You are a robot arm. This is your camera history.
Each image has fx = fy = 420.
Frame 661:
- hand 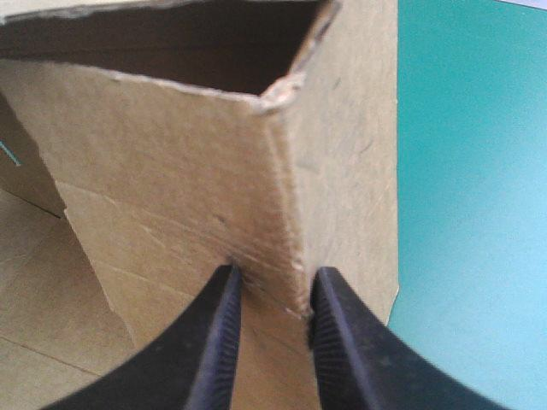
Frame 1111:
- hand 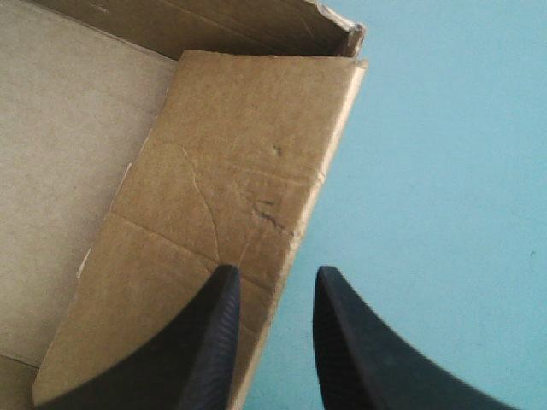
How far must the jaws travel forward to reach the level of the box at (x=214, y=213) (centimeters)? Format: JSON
{"estimate_cm": 3.5}

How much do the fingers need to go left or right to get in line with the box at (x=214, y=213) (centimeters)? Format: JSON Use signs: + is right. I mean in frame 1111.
{"right_cm": -2.3}

